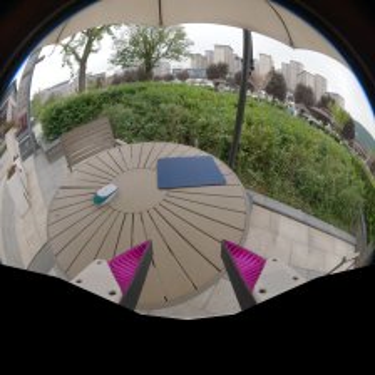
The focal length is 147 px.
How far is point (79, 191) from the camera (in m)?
0.451
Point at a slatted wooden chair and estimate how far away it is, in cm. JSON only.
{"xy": [87, 141], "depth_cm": 92.4}
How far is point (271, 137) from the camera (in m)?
1.356
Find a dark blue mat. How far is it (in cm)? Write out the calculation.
Pixel: (191, 171)
Endpoints: (159, 173), (220, 169)
Size in the image = √((220 − 159)² + (173 − 169)²) = 61 px
Physical size ≈ 25.1 cm
Depth = focal length × physical size / size in the image = 147 × 25.1 / 61 = 60.5 cm
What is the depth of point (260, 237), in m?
1.206
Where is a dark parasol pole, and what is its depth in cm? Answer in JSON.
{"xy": [241, 101], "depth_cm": 76.2}
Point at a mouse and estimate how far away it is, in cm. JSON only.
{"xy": [106, 194], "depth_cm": 41.8}
